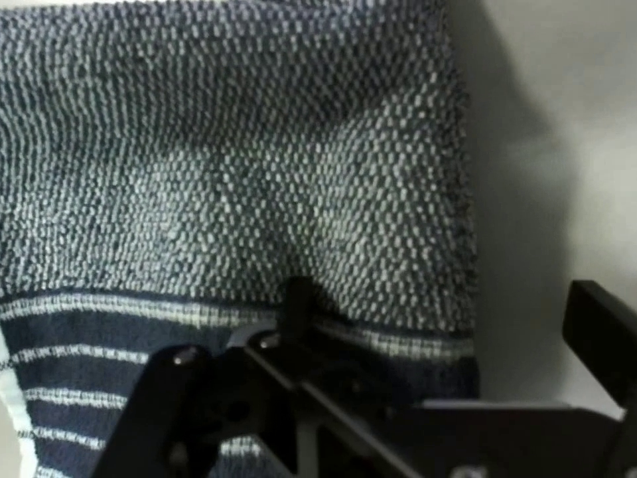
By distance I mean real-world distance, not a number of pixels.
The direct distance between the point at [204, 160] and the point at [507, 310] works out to 116 mm.
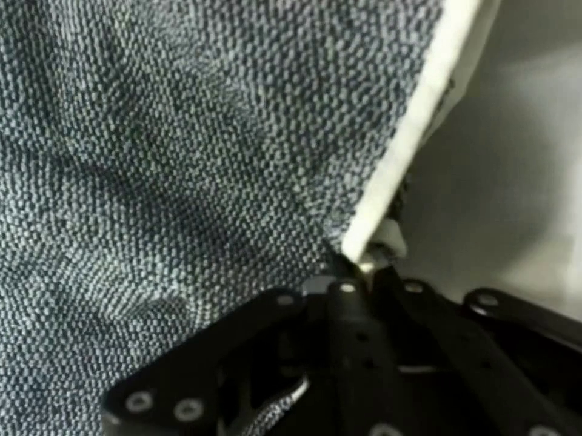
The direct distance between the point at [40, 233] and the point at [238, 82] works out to 105 mm.
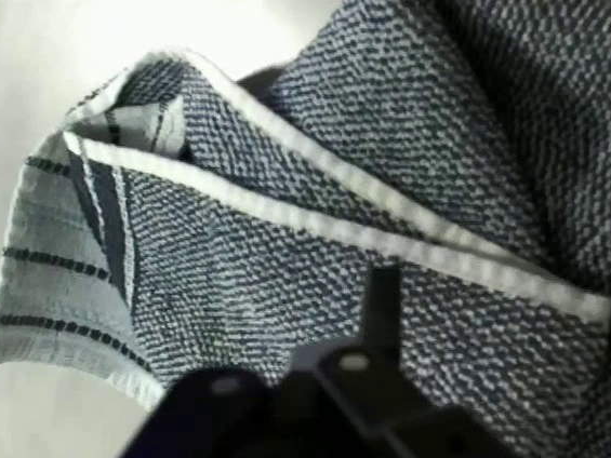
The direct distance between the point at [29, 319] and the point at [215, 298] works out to 94 mm.
